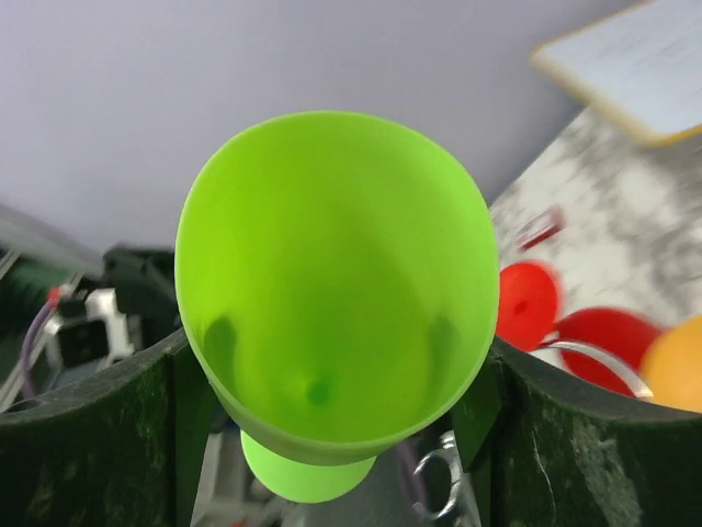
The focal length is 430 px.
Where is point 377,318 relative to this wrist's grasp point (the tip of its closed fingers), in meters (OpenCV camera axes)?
(0.016, 0.002, 0.014)

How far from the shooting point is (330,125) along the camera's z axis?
0.394 ft

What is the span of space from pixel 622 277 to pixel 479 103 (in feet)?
1.130

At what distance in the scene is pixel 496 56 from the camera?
25.22 inches

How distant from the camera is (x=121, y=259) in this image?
335mm

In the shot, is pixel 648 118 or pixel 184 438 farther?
pixel 648 118

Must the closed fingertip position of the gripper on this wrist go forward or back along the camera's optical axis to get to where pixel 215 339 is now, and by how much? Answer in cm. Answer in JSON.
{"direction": "back", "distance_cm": 3.0}

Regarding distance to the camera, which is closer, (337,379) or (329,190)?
(329,190)

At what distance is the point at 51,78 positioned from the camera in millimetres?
596

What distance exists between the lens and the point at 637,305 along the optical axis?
1.585 feet

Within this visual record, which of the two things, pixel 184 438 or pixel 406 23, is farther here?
pixel 406 23

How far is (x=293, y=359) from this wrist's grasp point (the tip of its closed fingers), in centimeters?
3.3

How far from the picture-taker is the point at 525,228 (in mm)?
659

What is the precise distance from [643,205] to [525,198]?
19.4 centimetres

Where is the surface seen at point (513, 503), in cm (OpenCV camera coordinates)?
(3.3, 4.8, 8.7)

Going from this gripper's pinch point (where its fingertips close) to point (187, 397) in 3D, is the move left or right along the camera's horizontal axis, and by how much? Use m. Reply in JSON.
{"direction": "left", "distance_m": 0.035}

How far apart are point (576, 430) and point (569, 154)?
68.6cm

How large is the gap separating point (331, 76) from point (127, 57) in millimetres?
285

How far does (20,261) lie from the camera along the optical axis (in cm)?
228.5

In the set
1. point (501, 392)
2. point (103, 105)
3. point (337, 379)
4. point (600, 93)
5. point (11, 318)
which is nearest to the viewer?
point (501, 392)

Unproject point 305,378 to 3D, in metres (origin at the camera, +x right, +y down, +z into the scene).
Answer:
(-0.019, 0.045, 0.174)

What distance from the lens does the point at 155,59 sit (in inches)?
23.52

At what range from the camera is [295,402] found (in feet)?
0.548

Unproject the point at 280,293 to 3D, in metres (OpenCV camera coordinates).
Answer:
(-0.026, 0.010, 0.155)

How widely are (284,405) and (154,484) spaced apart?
74 millimetres

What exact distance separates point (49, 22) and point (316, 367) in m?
0.645

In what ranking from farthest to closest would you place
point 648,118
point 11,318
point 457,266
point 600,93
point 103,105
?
point 11,318 > point 103,105 > point 600,93 > point 648,118 > point 457,266
